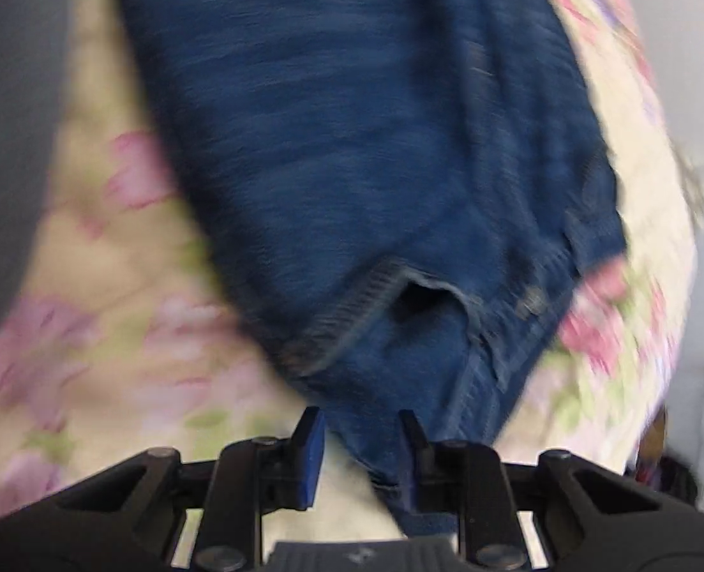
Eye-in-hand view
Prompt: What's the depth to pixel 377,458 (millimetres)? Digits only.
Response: 175

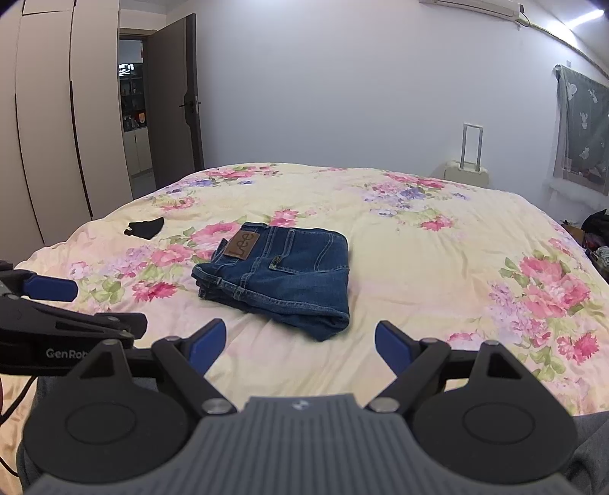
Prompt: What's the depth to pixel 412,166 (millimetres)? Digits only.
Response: 2140

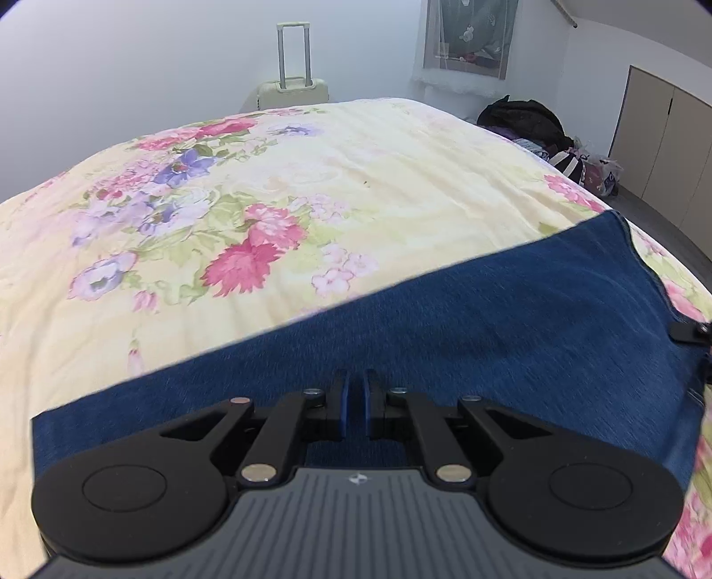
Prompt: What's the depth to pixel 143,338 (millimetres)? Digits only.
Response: 206

